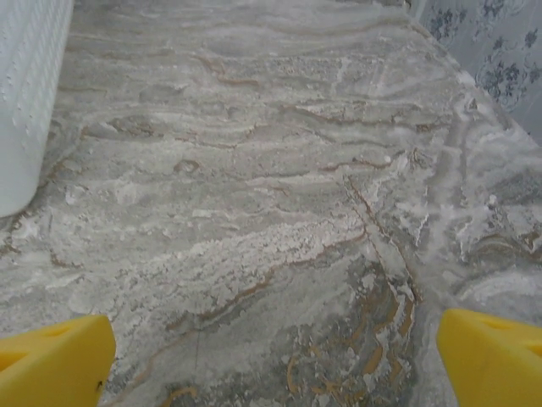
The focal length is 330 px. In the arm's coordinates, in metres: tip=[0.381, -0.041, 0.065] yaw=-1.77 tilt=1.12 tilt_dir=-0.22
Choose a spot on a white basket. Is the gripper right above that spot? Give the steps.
White basket: at (35, 25)
Where the gripper would land: (271, 371)
Error right in the image ≈ -0.129 m
Error up in the image ≈ 0.158 m
Image right, in the arm's axes = (cos(yaw), sin(yaw)) = (cos(-1.77), sin(-1.77)) = (-0.198, -0.980)
Image up, in the arm's axes = (-sin(yaw), cos(yaw)) = (0.980, -0.198)
Move = error right × image right + error up × image up = -0.129 × (-0.198, -0.980) + 0.158 × (0.980, -0.198) = (0.180, 0.095) m
New position = tip + move = (0.381, -0.041) + (0.180, 0.095) = (0.561, 0.054) m
Distance to move = √(0.180² + 0.095²) = 0.204 m
Lined up (within 0.02 m)? 0.204 ≥ 0.02, so no
